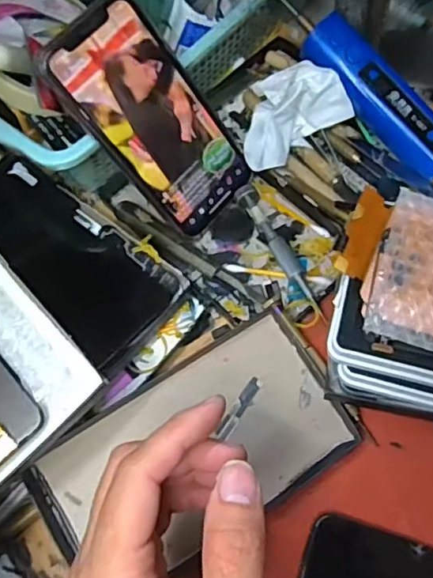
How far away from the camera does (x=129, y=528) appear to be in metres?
0.218

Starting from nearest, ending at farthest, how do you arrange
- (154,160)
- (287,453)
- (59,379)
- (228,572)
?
(228,572) < (59,379) < (287,453) < (154,160)

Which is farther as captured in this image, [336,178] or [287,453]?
[336,178]

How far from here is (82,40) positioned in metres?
0.345

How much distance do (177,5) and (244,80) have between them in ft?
0.275

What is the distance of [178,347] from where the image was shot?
1.249 ft

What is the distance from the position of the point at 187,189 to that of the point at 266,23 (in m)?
0.175

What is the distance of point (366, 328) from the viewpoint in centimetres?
29.4

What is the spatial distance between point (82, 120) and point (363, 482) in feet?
0.886

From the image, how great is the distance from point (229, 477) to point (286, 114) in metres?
0.273

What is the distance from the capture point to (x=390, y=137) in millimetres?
399

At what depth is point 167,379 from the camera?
36.0cm

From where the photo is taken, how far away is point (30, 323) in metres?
0.322

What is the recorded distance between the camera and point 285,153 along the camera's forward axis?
0.411m

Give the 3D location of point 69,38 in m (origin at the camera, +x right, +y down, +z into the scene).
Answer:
(-0.083, -0.143, 0.341)

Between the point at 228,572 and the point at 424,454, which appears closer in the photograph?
the point at 228,572

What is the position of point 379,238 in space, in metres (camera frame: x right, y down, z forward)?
(0.090, -0.028, 0.316)

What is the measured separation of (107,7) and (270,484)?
294 millimetres

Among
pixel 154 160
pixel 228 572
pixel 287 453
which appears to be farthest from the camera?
pixel 154 160

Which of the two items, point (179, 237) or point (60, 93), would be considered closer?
point (60, 93)

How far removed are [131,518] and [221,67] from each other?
345 millimetres

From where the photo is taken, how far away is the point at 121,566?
21.1 cm

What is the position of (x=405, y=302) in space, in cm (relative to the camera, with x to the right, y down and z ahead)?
(9.7, 0.7, 29.1)
